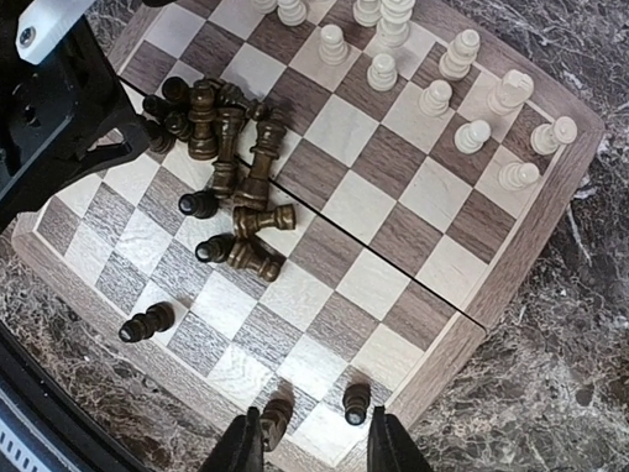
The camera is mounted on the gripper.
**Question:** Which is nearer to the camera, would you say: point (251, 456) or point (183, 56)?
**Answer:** point (251, 456)

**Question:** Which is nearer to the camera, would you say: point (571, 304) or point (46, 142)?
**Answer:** point (46, 142)

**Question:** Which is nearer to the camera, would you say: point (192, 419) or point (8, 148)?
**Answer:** point (8, 148)

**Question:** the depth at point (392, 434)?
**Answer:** 83 millimetres

